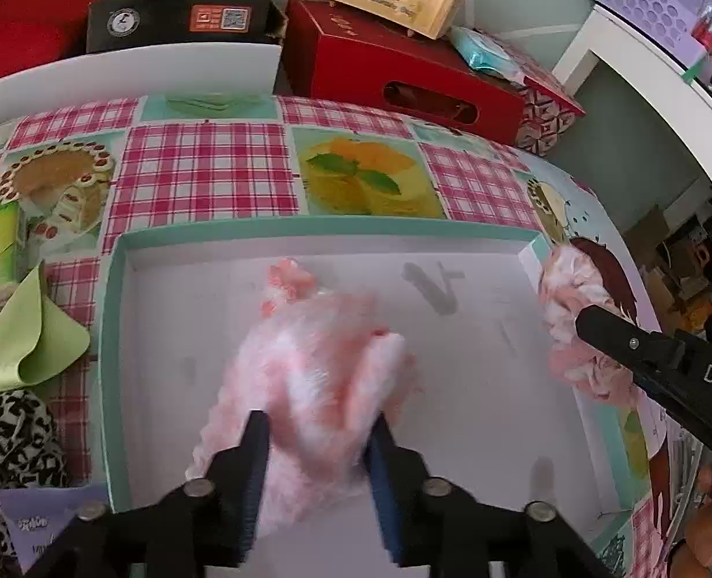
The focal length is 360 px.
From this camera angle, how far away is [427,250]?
242 millimetres

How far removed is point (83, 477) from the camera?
0.360 ft

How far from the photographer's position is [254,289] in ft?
0.607

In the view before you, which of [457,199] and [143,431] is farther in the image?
[457,199]

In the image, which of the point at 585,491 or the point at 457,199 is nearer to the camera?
the point at 585,491

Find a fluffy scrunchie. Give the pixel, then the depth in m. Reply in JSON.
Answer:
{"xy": [315, 373], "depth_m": 0.111}

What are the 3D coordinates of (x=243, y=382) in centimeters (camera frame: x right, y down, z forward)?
(-4.2, 3.5, 12.5)

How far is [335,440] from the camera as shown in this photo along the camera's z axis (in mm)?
103

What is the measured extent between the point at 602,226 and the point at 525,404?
333 mm

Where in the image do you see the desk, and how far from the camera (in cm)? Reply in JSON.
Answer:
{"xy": [205, 152], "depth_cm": 22.9}

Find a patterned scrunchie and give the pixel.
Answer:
(4, 443)

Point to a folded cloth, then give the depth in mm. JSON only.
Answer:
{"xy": [25, 338], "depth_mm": 116}

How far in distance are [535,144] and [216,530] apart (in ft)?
2.502

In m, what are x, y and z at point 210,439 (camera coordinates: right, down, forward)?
(-0.057, 0.059, 0.123)

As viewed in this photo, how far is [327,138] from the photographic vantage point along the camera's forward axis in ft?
0.904

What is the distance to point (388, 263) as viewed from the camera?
0.739 ft

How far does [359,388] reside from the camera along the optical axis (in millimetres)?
110

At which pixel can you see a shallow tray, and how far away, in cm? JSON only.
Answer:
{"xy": [115, 338], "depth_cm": 13.0}

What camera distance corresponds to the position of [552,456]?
19.5 centimetres

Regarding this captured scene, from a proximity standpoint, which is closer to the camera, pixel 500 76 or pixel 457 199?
pixel 457 199

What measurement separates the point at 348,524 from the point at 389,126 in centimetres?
32.2

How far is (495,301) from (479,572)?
21.5 cm
